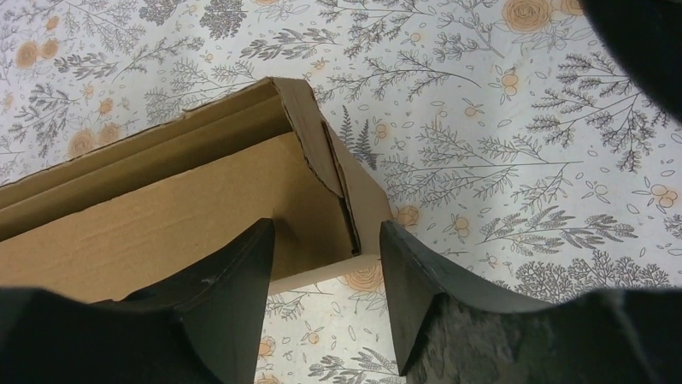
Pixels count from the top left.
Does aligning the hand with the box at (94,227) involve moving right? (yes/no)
No.
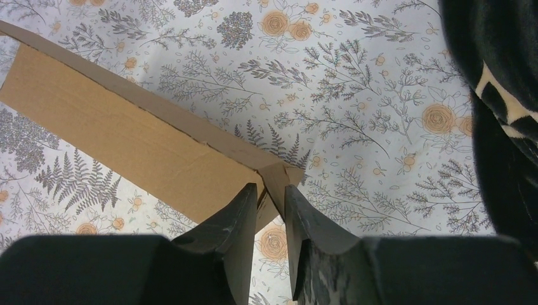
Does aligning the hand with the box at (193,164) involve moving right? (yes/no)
No.
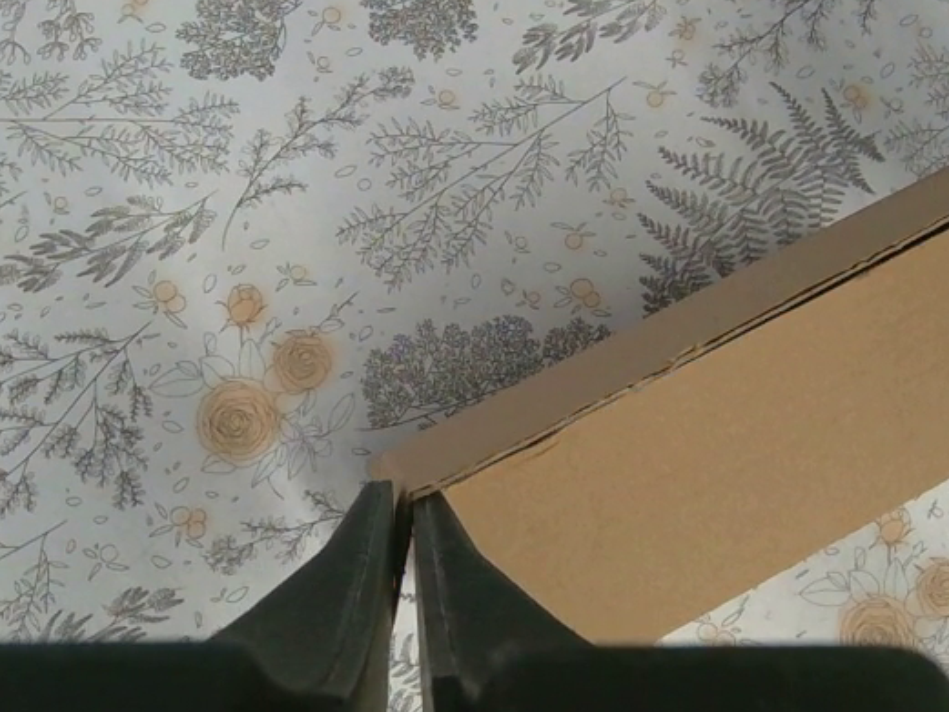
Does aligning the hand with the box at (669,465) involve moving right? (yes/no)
Yes.
